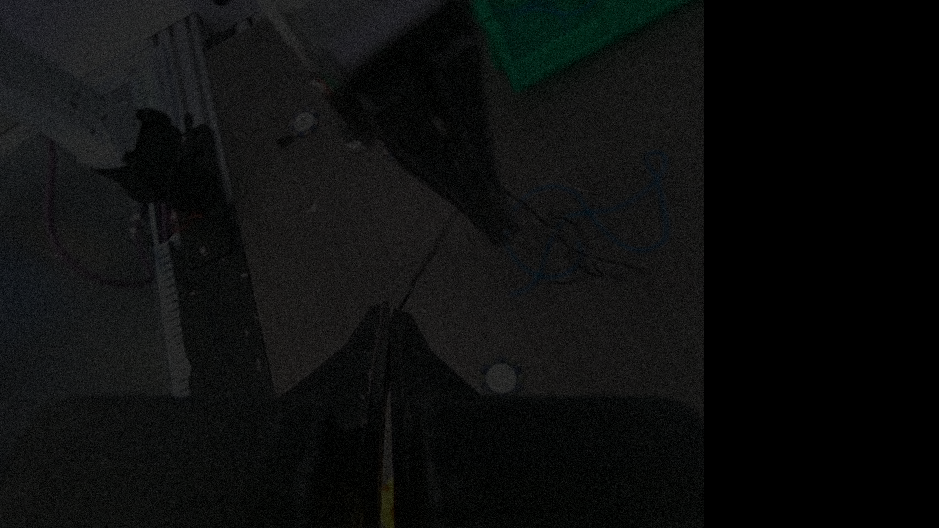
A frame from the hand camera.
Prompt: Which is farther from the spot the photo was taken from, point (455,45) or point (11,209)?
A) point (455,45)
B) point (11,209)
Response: B

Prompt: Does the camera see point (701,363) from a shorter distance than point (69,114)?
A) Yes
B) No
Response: A

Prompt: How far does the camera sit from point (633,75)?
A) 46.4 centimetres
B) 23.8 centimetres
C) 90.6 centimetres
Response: A

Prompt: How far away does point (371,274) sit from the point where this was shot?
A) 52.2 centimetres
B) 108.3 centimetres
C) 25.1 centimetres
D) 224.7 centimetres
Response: A

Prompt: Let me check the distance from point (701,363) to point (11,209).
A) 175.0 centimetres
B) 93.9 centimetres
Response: B

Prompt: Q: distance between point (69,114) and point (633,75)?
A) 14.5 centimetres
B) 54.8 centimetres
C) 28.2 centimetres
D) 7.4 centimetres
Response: B

